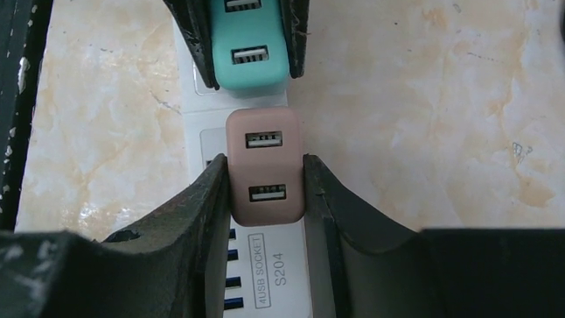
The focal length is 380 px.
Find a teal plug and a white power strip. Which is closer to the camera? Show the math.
Teal plug: at (249, 45), depth: about 12.7 cm
White power strip: at (267, 283), depth: about 17.2 cm
Compare the depths: 12.7 < 17.2
Closer to the camera: teal plug
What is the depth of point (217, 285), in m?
0.10
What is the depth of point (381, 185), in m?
0.20
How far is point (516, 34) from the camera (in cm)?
21.2
